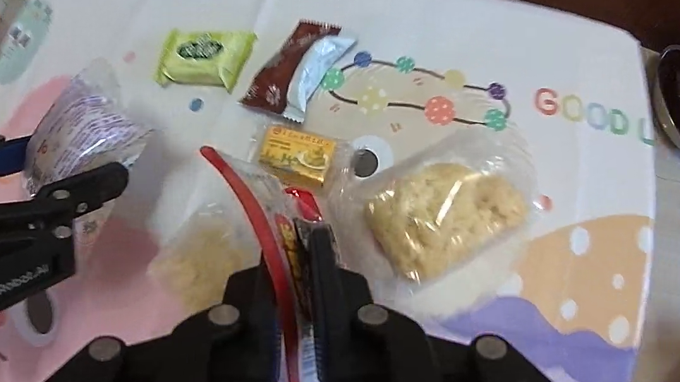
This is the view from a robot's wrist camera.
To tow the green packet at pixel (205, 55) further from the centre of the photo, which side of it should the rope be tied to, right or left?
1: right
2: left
2
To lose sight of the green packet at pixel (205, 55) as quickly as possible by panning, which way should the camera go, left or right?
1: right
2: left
1
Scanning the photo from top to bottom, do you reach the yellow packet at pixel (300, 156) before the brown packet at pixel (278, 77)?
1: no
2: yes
1
